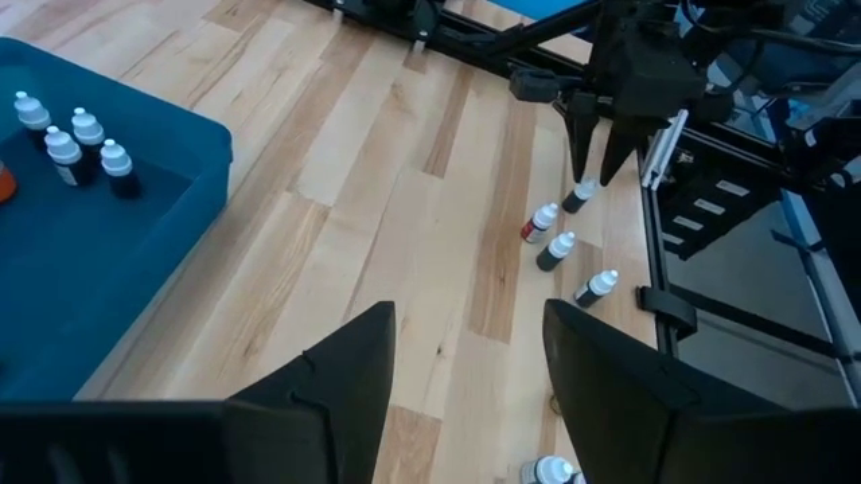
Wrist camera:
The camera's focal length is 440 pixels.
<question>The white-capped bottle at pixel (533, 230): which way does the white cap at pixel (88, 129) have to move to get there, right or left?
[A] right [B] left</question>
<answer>A</answer>
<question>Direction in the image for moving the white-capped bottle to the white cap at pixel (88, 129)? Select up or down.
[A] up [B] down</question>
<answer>A</answer>
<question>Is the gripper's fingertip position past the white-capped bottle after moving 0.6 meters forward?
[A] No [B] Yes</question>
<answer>B</answer>
